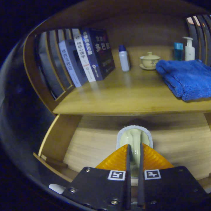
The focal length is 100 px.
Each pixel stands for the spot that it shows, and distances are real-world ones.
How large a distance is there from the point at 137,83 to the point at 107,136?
219 mm

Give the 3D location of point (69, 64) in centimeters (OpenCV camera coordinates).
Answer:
(-15.6, -17.9, 32.2)

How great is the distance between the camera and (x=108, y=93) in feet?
0.895

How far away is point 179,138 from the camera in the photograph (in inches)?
7.82

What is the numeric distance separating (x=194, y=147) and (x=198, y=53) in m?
0.413

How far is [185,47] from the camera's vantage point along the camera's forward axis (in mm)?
209

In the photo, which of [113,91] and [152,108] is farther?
[113,91]

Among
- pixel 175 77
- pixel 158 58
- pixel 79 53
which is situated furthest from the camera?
pixel 79 53

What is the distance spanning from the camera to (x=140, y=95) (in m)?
0.217

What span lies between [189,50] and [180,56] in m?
0.055

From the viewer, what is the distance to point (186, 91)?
0.435 feet

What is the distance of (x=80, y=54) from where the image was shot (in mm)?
309

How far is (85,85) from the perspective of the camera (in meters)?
0.387

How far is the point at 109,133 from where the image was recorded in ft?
1.034

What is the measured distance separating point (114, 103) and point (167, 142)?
193mm

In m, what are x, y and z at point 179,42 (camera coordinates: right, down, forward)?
(0.300, -0.356, 0.248)

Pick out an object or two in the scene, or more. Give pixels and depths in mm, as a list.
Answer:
- folded blue towel (193, 79): 129 mm
- countertop stand books (84, 58): 319 mm
- white pump bottle (189, 49): 200 mm
- blue cap (121, 48): 308 mm
- lidded tea bowl (150, 60): 286 mm

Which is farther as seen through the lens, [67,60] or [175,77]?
[67,60]
